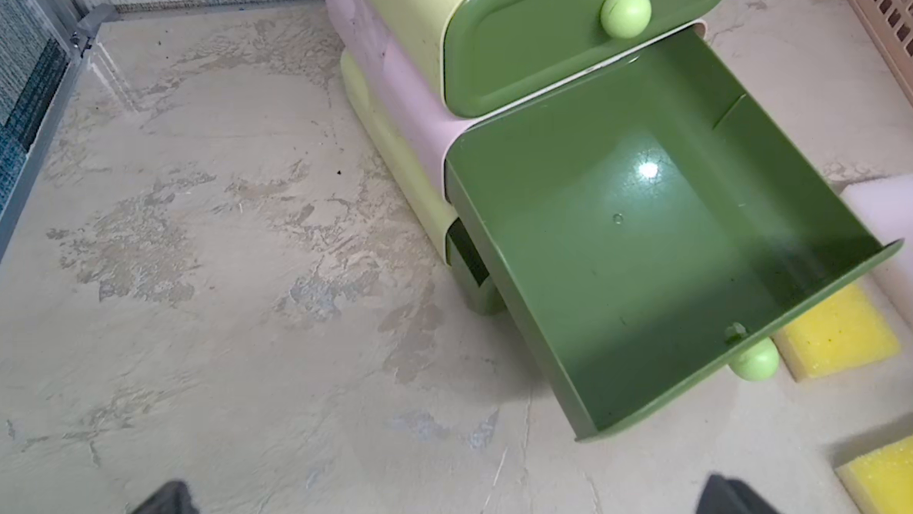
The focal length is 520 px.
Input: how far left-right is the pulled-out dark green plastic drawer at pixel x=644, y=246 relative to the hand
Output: Something like 4.5 in to the right.
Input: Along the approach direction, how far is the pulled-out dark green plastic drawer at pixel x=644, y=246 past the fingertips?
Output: About 8.3 in along the axis.
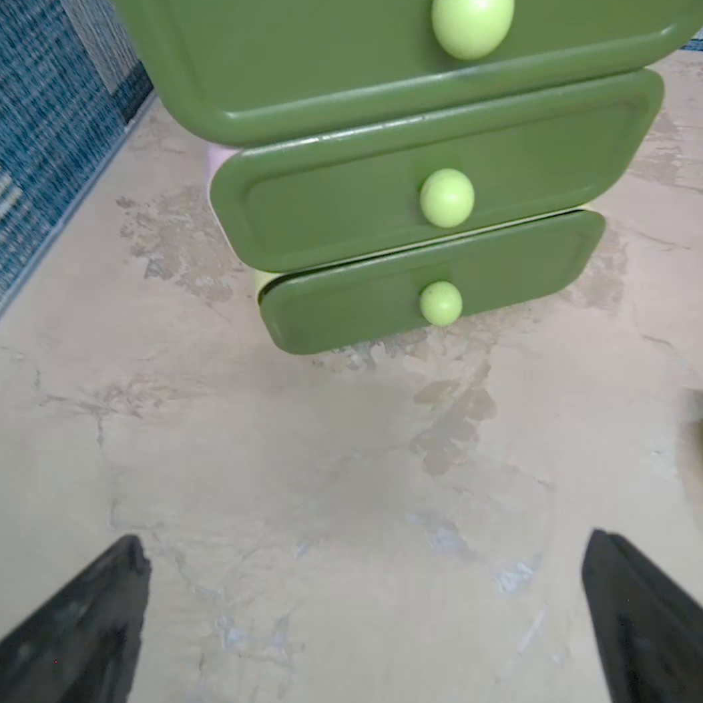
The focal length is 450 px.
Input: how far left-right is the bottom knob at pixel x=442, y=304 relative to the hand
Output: Something like 1.5 in to the right.
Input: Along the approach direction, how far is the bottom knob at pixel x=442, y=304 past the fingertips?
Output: About 6.5 in along the axis.
